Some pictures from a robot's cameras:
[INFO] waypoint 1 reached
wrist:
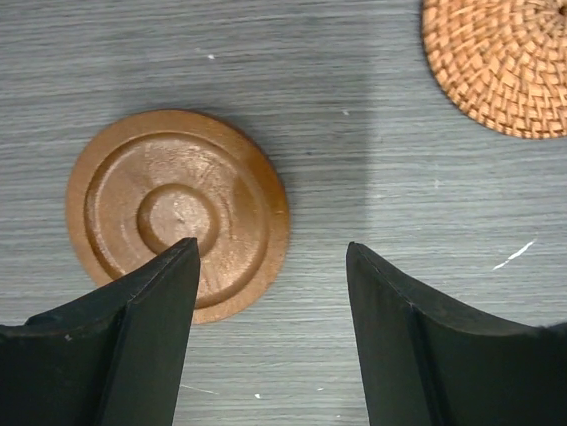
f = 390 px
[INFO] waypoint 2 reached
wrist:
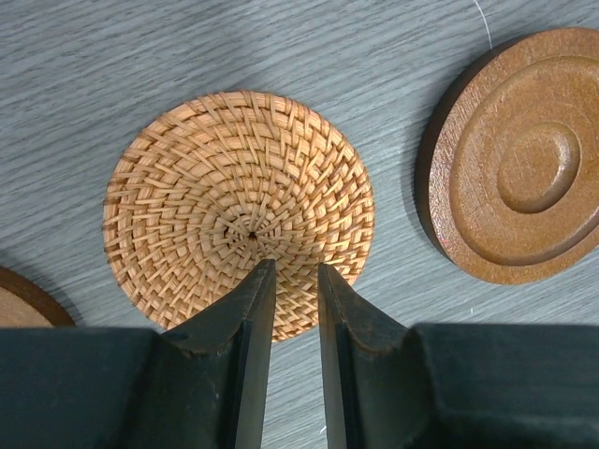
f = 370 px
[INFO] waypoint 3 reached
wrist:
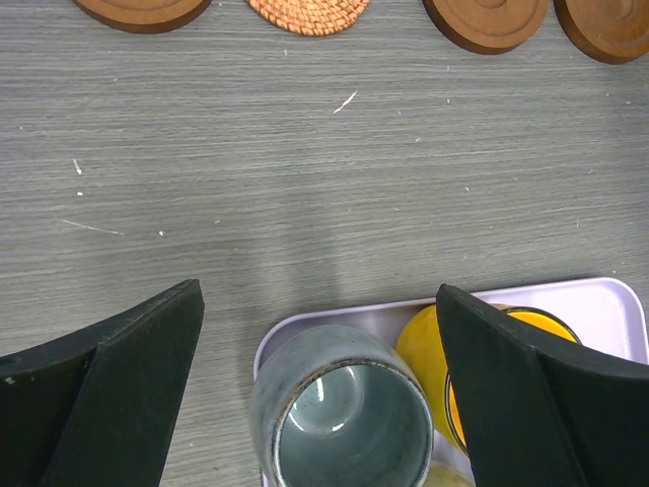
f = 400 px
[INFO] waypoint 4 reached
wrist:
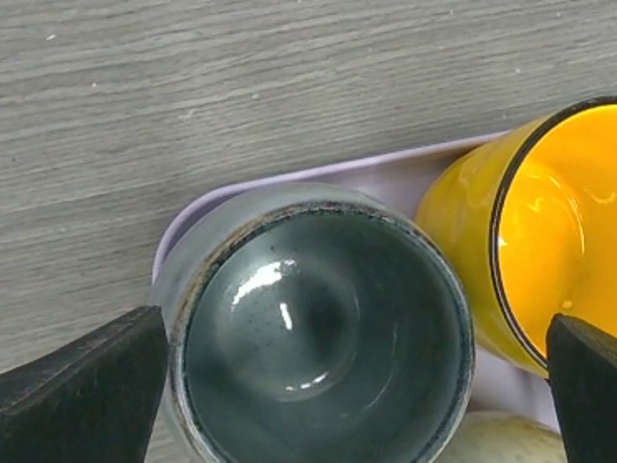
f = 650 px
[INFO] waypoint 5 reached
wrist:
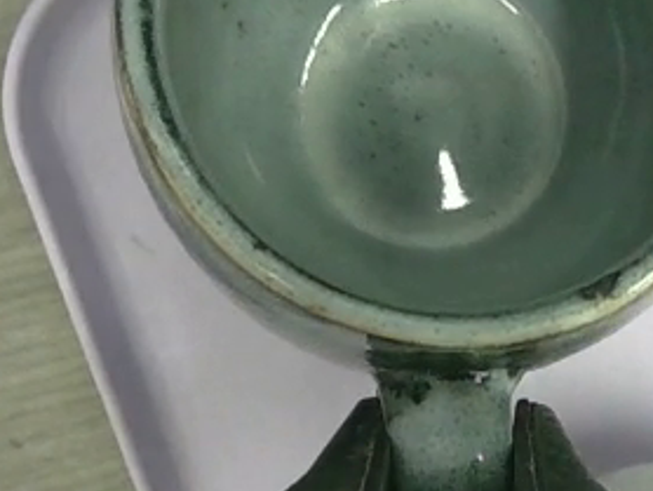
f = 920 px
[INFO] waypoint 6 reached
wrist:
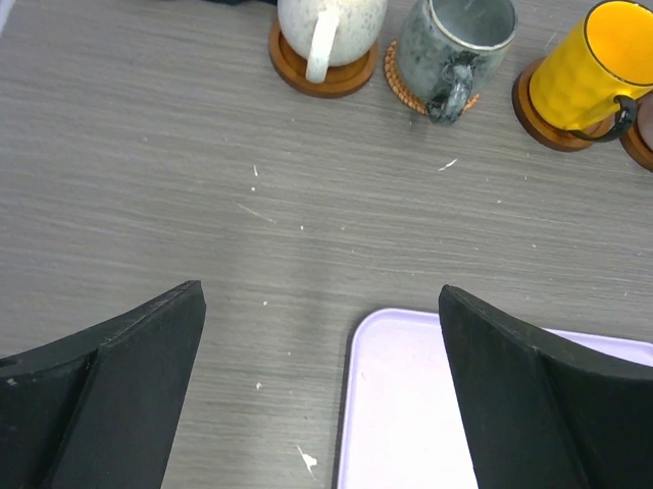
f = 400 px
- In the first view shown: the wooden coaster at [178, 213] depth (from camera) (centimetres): 19.1
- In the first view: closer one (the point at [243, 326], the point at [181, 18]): point at [181, 18]
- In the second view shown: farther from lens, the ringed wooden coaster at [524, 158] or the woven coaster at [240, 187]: ringed wooden coaster
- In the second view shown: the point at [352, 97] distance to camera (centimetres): 14.1
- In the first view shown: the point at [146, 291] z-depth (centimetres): 9.3
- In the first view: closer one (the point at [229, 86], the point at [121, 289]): point at [121, 289]
